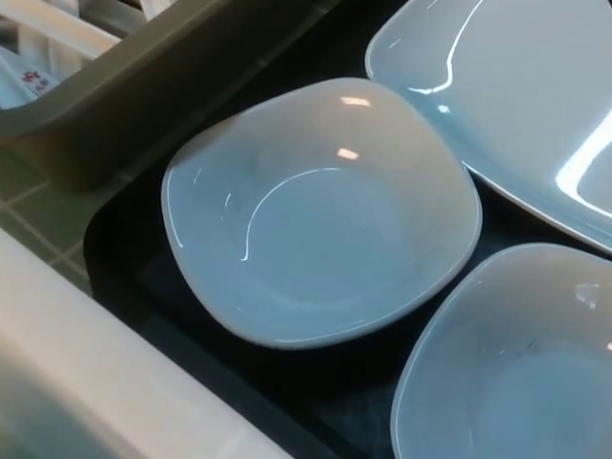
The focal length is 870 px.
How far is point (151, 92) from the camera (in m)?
0.380
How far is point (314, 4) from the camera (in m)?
0.480
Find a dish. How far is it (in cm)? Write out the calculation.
Location: (322, 201)
Endpoints: (186, 279), (450, 154)
Size in the image = sqrt((450 - 186)^2 + (279 - 154)^2) = 292 px
True size: about 12.5 cm
Depth = focal length * true size / size in the image = 870 * 12.5 / 292 = 37.2 cm
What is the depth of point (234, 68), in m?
0.436
